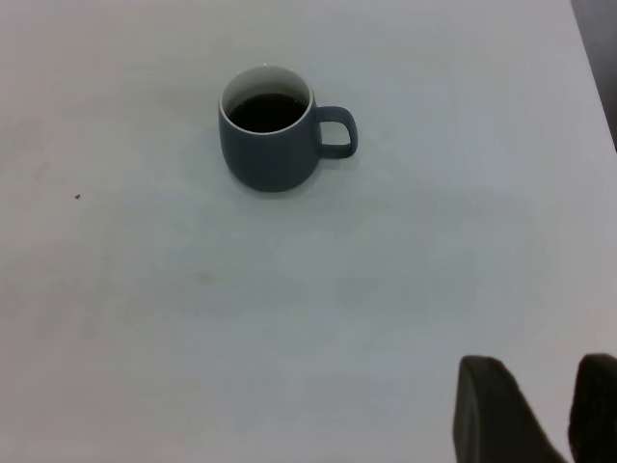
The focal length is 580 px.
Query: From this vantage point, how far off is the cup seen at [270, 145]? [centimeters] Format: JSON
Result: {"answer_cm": 49.6}
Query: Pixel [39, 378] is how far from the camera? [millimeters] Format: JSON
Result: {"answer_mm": 480}
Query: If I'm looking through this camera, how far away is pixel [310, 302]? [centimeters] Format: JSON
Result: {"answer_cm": 51.0}
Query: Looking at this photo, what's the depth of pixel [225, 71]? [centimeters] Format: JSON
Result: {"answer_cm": 63.7}
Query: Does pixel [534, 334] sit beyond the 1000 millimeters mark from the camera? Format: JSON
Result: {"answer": false}
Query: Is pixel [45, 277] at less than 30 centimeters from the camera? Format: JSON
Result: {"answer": false}
